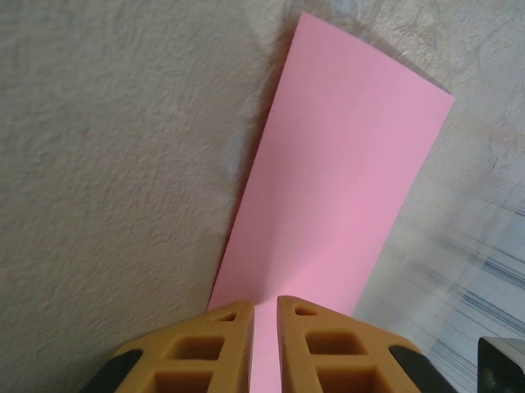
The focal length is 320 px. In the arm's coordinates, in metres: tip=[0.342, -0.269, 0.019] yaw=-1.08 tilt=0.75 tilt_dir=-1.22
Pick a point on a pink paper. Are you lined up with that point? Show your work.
Pink paper: at (354, 123)
Going straight down, the gripper lands at: (257, 307)
Offset right in the image ≈ 0.034 m
Offset up in the image ≈ 0.049 m
Image right, in the arm's axes = (cos(yaw), sin(yaw)) = (cos(-1.08), sin(-1.08)) = (0.471, -0.882)
Image up, in the arm's axes = (-sin(yaw), cos(yaw)) = (0.882, 0.471)
Move = offset right × image right + offset up × image up = 0.034 × (0.471, -0.882) + 0.049 × (0.882, 0.471) = (0.059, -0.007) m
Goal = tip + move = (0.342, -0.269) + (0.059, -0.007) = (0.401, -0.276) m
Length of the move = √(0.059² + (-0.007)²) = 0.059 m
Lined up (within 0.02 m)? 0.059 ≥ 0.02, so no
